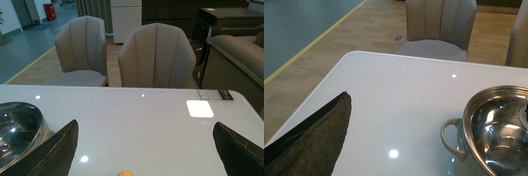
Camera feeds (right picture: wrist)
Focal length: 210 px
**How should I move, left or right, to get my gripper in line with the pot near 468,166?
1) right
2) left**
1

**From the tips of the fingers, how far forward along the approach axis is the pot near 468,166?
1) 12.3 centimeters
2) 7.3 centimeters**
1

